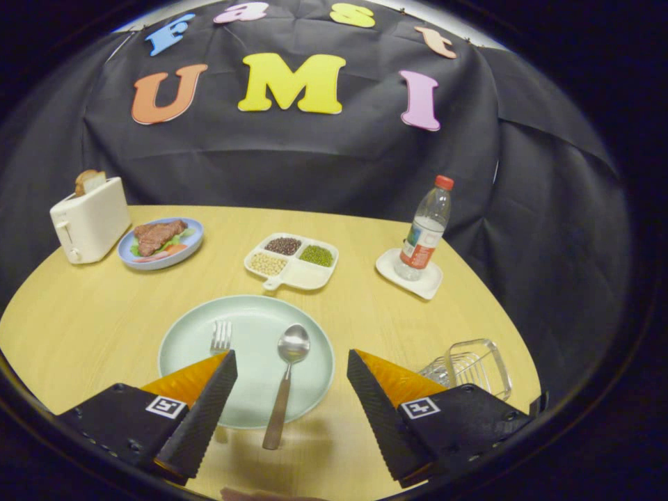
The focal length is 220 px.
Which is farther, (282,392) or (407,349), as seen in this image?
(407,349)

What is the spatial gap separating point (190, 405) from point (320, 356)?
0.625 ft

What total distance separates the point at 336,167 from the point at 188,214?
1.701ft

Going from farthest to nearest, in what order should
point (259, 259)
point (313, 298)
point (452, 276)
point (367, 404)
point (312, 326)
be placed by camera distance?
1. point (452, 276)
2. point (259, 259)
3. point (313, 298)
4. point (312, 326)
5. point (367, 404)

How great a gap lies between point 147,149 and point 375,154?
0.84 meters

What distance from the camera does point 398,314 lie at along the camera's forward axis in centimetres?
34.1

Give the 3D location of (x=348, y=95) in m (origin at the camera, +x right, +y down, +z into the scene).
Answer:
(0.078, -0.614, 0.594)

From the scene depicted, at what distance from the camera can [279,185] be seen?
2.409ft

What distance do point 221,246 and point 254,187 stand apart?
1.223 ft

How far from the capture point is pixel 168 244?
364mm

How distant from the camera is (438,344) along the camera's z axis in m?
0.29

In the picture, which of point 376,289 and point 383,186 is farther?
point 383,186

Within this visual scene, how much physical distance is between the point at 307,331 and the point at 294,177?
0.63 m

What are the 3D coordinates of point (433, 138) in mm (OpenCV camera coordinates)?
(407, -495, 708)

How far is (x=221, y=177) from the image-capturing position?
2.197 feet

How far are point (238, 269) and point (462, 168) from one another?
91.7 cm

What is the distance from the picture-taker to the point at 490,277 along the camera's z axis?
2.617 feet

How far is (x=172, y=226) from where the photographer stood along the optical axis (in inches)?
15.60

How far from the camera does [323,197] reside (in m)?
0.79

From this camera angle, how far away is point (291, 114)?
1.994 ft

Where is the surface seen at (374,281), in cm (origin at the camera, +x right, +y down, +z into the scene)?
(7.7, 6.6, 41.8)

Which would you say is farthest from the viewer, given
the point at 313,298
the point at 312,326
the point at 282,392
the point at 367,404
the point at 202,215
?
the point at 202,215
